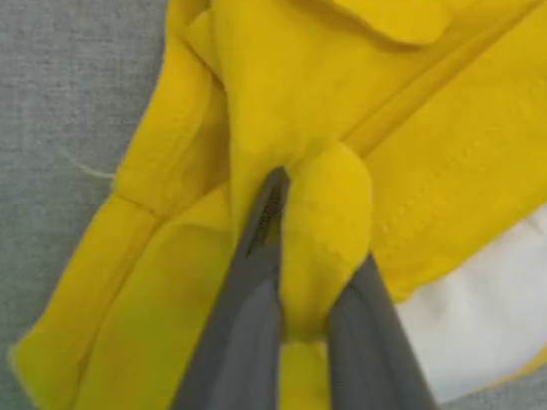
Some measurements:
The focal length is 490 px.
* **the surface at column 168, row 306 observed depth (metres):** 0.10
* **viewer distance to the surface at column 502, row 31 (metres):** 0.11
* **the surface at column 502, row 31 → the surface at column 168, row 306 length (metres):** 0.10
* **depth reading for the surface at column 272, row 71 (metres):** 0.10
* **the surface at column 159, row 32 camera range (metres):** 0.12
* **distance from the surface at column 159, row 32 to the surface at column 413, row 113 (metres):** 0.06
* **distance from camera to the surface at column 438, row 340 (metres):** 0.11
